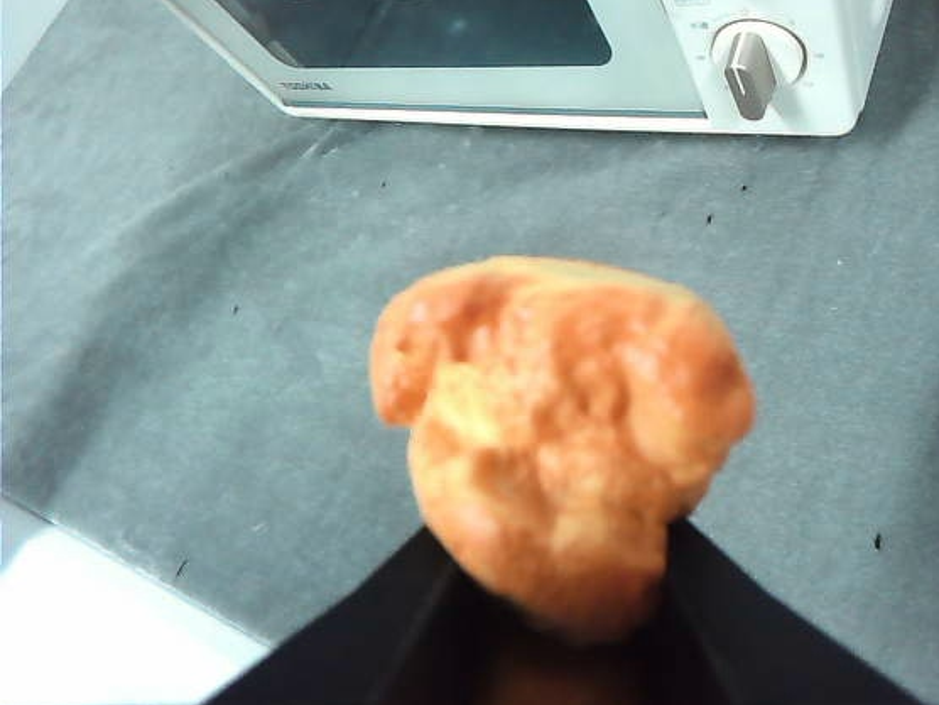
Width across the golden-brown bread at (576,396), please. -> Approximately 43 millimetres.
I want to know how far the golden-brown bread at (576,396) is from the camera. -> Approximately 85 millimetres.
